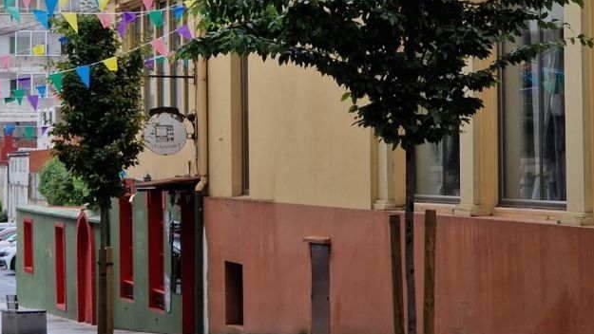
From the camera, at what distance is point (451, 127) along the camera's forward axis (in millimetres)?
12137

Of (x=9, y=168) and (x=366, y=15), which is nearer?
(x=366, y=15)

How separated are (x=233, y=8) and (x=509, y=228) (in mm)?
5158

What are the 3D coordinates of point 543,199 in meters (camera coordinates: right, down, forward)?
(2.66, 0.35, 15.99)

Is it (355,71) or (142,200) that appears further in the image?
(142,200)

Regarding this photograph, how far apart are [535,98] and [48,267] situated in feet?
78.0

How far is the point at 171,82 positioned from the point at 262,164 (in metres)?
6.00

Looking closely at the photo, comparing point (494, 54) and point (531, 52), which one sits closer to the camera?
point (531, 52)

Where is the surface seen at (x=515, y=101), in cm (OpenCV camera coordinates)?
(245, -74, 1661)

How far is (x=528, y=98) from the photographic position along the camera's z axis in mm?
16315

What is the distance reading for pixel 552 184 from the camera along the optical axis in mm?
15768

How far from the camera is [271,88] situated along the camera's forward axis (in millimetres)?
22815

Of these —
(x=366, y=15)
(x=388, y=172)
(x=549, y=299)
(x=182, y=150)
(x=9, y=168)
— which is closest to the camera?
(x=366, y=15)

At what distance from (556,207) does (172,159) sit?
552 inches

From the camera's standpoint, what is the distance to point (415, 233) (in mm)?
17390

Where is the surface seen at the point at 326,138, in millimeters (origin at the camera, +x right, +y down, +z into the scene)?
(416, -410, 20801)

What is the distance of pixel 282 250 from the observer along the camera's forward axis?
22441mm

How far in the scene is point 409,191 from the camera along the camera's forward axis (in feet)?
40.3

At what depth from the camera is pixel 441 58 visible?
39.0 ft

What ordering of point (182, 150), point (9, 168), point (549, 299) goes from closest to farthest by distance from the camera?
1. point (549, 299)
2. point (182, 150)
3. point (9, 168)

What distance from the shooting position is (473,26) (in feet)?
39.5

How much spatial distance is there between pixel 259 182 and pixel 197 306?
3.74 m

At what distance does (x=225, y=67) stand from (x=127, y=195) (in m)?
2.90
